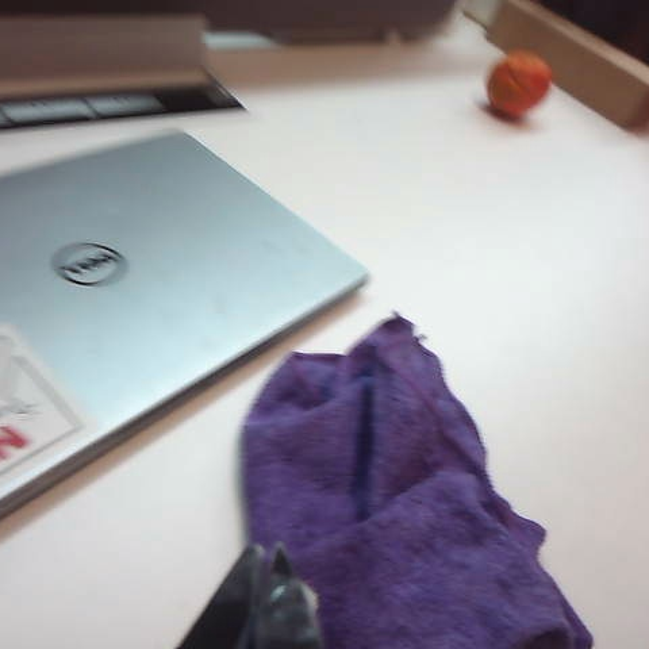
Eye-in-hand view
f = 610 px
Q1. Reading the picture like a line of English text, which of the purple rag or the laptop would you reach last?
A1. the purple rag

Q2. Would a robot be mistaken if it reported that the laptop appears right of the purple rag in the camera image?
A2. yes

